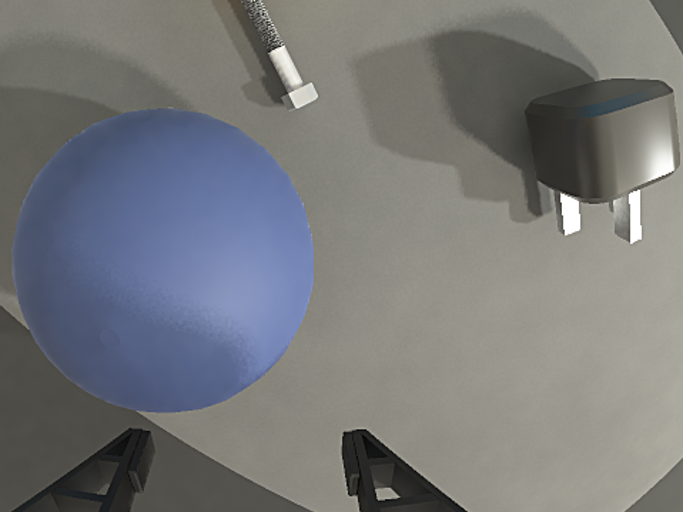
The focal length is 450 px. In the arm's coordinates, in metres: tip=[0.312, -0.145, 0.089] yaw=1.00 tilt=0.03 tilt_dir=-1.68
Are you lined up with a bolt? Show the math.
Bolt: pixel (278, 54)
Spot straight below the gripper: (256, 354)
Error right in the picture ~ 0.010 m
Error up in the picture ~ 0.092 m
Picture right, in the arm's axes = (cos(yaw), sin(yaw)) = (cos(1.00), sin(1.00)) = (0.540, 0.841)
Picture up, in the arm's axes = (-sin(yaw), cos(yaw)) = (-0.841, 0.540)
Move = error right * picture right + error up * picture up = 0.010 * (0.540, 0.841) + 0.092 * (-0.841, 0.540) = (-0.072, 0.058) m
Target = tip + move = (0.312, -0.145) + (-0.072, 0.058) = (0.240, -0.087) m
Distance to move = sqrt((-0.072)**2 + 0.058**2) = 0.092 m
Lined up (within 0.02 m)? 0.092 >= 0.02, so no
